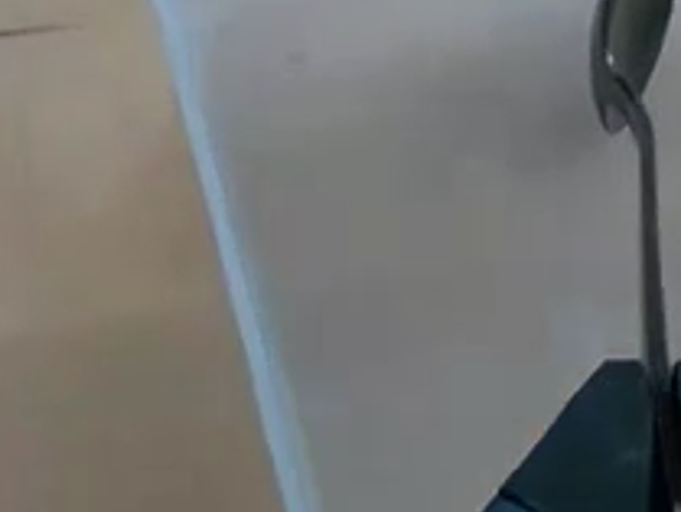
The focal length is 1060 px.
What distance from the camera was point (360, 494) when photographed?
0.188 meters

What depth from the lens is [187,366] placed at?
194 mm

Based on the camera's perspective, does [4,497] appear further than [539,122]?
No

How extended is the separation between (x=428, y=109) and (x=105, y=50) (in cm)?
6.2

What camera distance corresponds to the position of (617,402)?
0.091 meters

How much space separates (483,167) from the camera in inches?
8.25

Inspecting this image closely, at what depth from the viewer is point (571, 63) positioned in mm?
219

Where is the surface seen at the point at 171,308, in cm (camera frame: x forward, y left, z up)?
(19.8, 2.9, -0.9)

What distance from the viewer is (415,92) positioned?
21.4cm

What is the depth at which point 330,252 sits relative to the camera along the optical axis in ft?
0.664

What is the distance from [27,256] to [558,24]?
0.373 feet

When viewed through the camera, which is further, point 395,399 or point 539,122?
point 539,122

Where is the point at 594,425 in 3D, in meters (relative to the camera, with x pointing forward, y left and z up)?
(0.086, -0.021, -0.014)

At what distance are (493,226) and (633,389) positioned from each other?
0.366 ft

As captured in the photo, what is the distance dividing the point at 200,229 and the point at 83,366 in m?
0.031

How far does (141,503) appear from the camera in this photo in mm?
186
